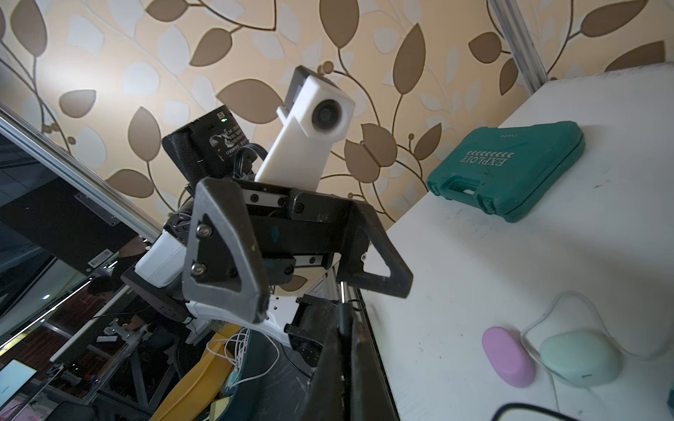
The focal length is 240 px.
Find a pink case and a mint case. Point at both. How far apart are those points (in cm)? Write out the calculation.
Pink case: pixel (508, 360), depth ~ 27.3 cm
Mint case: pixel (580, 359), depth ~ 23.8 cm
Gap in the image plane ~ 5.3 cm
Depth gap = 27.3 - 23.8 = 3.5 cm
Distance = sqrt(gap in the image plane**2 + depth gap**2) = sqrt(5.3**2 + 3.5**2) = 6.4 cm
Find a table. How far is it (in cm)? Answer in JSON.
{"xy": [510, 255], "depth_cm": 37.4}
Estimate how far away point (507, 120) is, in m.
0.618
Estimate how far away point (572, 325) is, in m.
0.271
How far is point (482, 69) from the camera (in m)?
0.640
